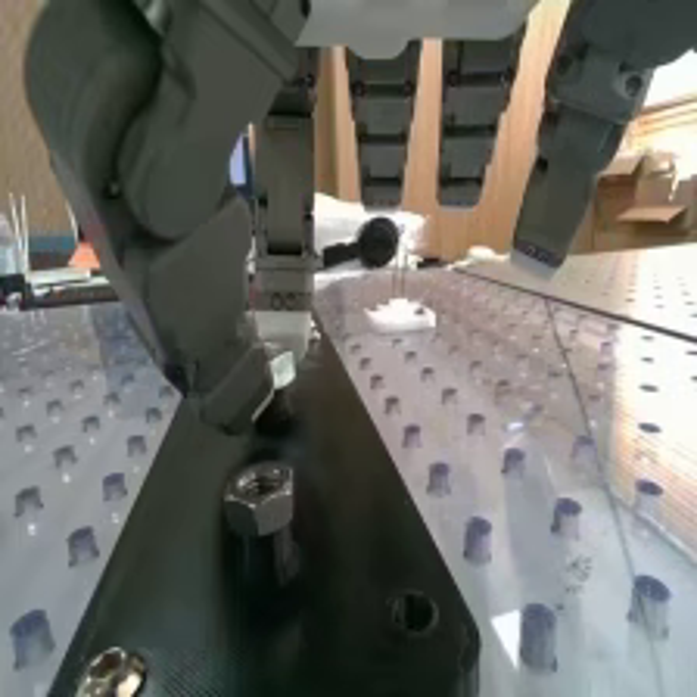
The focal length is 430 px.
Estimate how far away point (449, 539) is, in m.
0.104
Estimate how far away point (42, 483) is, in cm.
13.8
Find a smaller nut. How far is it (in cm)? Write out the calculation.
Position in the image: (256, 502)
Edge pixels: (258, 465), (258, 536)
Span in pixels = 536 - 465 = 71 px
True span ≈ 1.3 cm
Depth = focal length × true span / span in pixels = 430 × 1.3 / 71 = 7.9 cm
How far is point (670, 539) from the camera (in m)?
0.099
